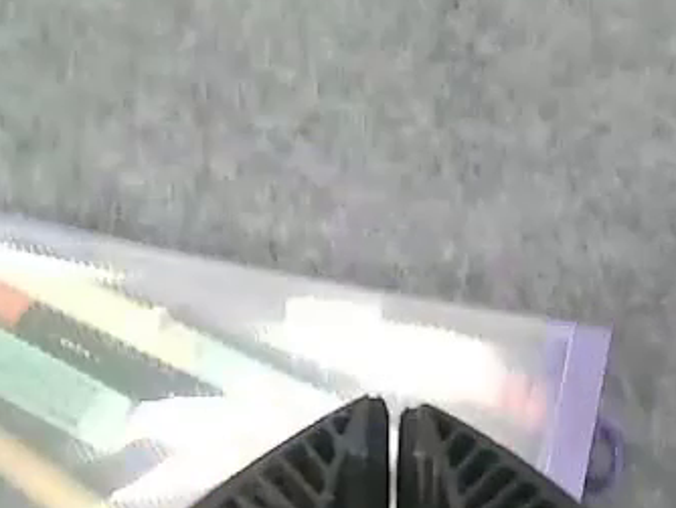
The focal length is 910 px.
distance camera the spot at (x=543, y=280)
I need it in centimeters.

About 29 cm.

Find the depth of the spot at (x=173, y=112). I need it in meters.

0.31 m from the camera.

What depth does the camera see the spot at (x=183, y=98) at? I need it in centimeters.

31 cm.

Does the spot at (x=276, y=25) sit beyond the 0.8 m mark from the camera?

no

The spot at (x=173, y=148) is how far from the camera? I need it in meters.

I'd say 0.30 m.

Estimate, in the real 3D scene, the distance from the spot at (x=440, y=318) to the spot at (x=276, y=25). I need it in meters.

I get 0.12 m.

